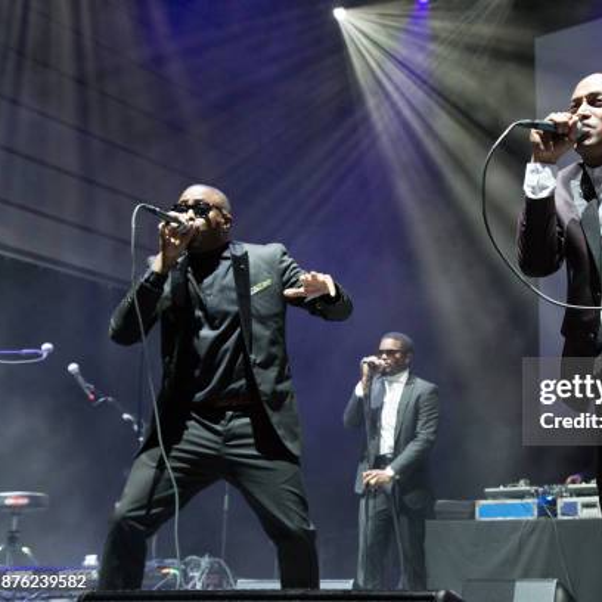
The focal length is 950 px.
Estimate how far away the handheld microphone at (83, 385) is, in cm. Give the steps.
Edge pixels: (69, 363), (95, 400)
True size across the view: about 32.1 cm
Apparent size = sqrt((95 - 69)^2 + (400 - 363)^2) = 45 px
Depth = focal length * true size / apparent size = 950 * 32.1 / 45 = 677.7 cm
